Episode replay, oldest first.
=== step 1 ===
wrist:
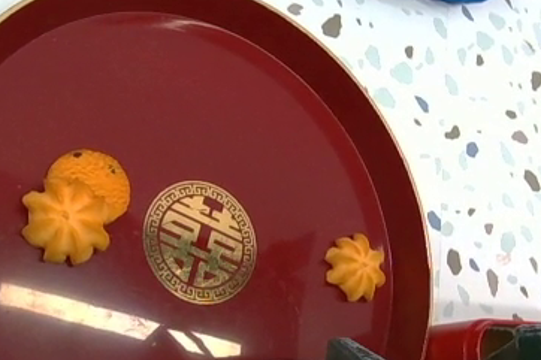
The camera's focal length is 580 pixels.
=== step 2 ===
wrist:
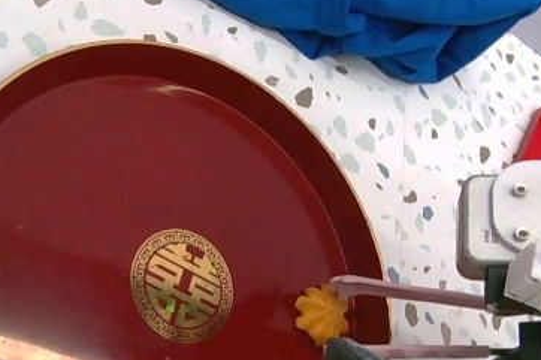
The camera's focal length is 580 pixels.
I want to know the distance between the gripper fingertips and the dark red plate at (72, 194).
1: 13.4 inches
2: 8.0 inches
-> 2
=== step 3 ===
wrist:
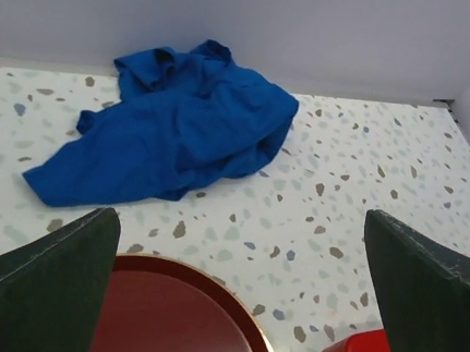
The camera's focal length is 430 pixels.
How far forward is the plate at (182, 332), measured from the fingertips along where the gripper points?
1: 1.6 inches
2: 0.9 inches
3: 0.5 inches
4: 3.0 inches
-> 4
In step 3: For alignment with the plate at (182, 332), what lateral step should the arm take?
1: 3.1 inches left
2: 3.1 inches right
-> 1
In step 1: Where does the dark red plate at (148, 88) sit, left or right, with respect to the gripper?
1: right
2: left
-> 2
